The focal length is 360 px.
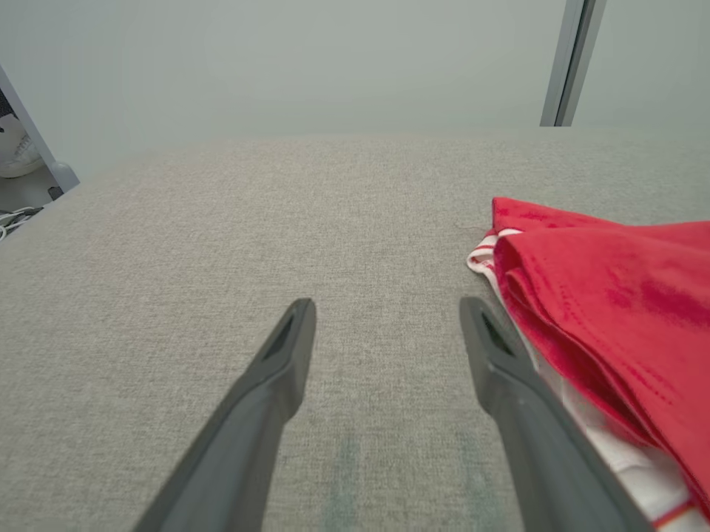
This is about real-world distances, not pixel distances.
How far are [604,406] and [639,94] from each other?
2.441ft

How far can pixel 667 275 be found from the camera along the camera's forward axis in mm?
127

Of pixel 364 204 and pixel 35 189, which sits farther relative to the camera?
pixel 35 189

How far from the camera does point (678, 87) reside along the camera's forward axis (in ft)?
1.897

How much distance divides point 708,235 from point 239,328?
9.72 inches

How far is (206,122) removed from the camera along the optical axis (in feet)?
2.334

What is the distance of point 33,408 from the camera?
0.176 m

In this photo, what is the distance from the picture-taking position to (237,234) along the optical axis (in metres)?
0.258

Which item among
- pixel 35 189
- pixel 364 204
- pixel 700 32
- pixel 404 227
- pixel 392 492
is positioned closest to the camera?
pixel 392 492

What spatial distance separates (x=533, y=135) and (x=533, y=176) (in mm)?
107

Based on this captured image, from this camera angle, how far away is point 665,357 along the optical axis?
0.362ft

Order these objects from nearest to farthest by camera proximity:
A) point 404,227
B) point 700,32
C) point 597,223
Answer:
1. point 597,223
2. point 404,227
3. point 700,32

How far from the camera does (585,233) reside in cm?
15.2

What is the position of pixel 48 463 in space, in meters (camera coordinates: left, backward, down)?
(0.127, -0.154, 0.082)

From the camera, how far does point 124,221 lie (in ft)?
0.987

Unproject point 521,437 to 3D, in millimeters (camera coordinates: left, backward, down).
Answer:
(-31, -64, 32)

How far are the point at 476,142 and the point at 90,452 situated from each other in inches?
14.37

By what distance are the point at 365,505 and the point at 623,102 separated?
791mm

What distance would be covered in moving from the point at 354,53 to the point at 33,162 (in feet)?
5.146

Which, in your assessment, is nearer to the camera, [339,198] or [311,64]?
[339,198]

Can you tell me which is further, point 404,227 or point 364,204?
point 364,204

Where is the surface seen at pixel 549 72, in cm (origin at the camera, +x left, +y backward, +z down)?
(-33.5, -59.8, -33.7)

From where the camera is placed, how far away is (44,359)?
198 mm
